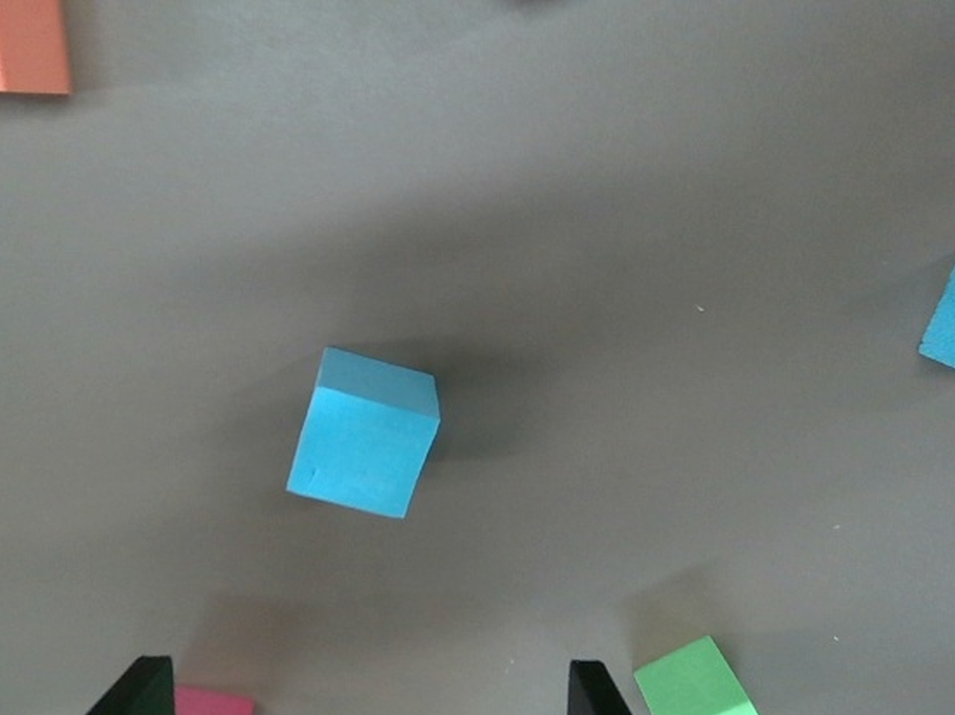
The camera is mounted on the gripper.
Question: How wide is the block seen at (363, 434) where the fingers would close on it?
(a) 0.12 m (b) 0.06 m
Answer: b

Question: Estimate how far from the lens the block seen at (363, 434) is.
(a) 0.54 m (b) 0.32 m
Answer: b

